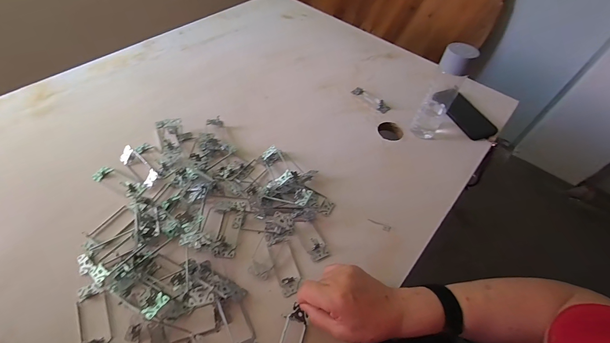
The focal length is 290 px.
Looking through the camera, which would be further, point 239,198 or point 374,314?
point 239,198

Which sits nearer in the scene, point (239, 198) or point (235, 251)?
point (235, 251)

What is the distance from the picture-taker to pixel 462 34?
4.261ft

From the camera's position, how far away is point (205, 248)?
45.1 centimetres

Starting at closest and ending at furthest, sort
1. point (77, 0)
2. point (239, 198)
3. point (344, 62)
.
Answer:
point (239, 198) → point (344, 62) → point (77, 0)

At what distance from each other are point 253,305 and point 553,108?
1.649 metres

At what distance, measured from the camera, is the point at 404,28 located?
141.5 centimetres

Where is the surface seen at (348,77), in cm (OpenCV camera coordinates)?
(11.4, -24.8, 76.8)

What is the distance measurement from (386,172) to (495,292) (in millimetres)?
320

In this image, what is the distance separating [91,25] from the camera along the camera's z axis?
1.357 meters

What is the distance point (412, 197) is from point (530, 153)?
128.8 centimetres

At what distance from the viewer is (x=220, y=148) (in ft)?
1.915

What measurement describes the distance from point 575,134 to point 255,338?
167.0 cm

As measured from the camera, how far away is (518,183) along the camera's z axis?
1.418 metres

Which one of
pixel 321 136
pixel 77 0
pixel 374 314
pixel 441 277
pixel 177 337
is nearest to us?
pixel 374 314

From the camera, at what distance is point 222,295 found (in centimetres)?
41.2

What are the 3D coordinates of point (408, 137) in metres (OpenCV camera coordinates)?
(0.234, -0.076, 0.659)

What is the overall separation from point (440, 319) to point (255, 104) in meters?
0.564

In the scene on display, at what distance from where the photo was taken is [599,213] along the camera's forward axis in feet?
4.304

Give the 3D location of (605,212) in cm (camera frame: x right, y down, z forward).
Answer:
(135.1, 18.5, 130.6)

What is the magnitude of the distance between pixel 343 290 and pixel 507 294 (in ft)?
0.645

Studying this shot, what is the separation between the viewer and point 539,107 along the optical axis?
143.4cm
